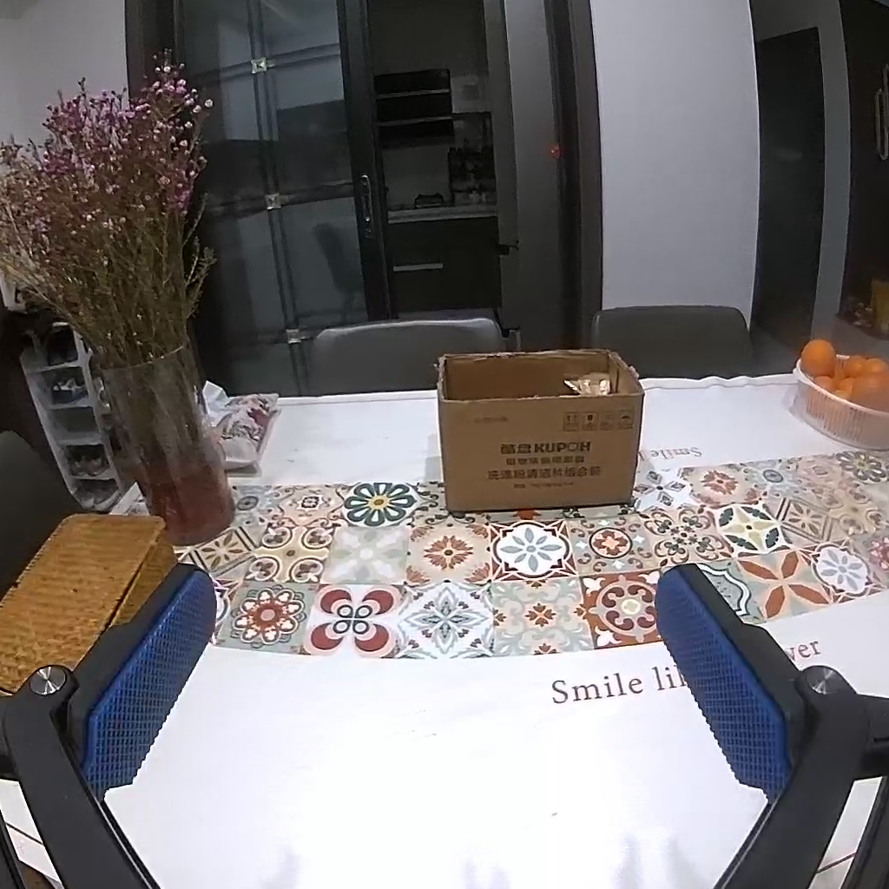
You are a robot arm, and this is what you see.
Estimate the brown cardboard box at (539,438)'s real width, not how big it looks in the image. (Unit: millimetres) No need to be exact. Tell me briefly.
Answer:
Roughly 231 mm.
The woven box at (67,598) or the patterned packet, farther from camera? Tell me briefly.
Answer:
I think the patterned packet.
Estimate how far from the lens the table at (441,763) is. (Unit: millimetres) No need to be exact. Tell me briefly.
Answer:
Somewhere near 357 mm.
